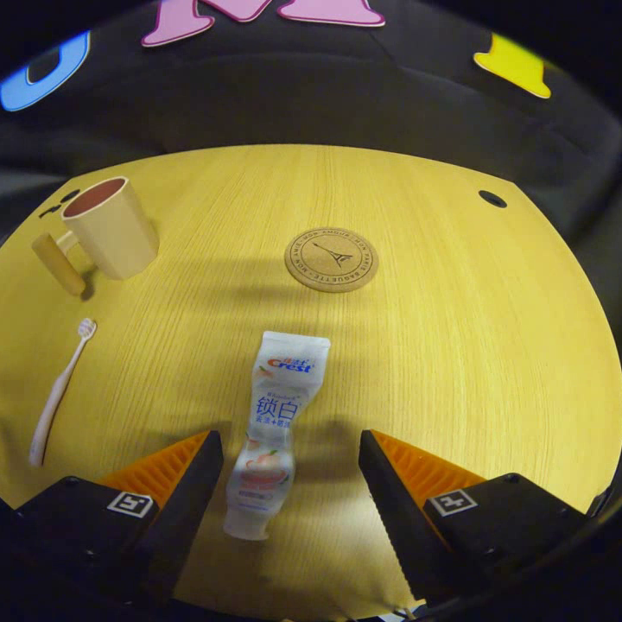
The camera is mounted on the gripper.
How wide should I open the fingers to get around the coaster at pixel column 331, row 256? A rough figure will do. Tell me briefly.
Answer:
Roughly 4 inches.
Looking at this photo, what's the depth of the cup handle at pixel column 73, row 279? A rough figure will do. Tell me briefly.
Answer:
Looks like 8 inches.
What's the depth of the toothbrush at pixel column 89, row 325 in this frame? A rough figure will do. Tell me briefly.
Answer:
Roughly 9 inches.
